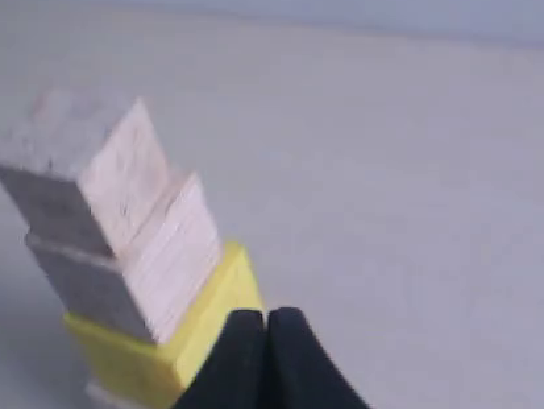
How much farther off is point (474, 289) than point (98, 360) (millimetres)? Just the number.
124
Could you estimate how far point (53, 77) is from the camera (millimetres)? Just the number.
671
For my depth test, please say which of point (145, 246) and point (212, 300) is the farther object.
point (212, 300)
Report the depth value at point (95, 286). (in millimetres) Just the number.
249
Depth estimate for point (490, 271), please. (in millimetres) Just the number.
426
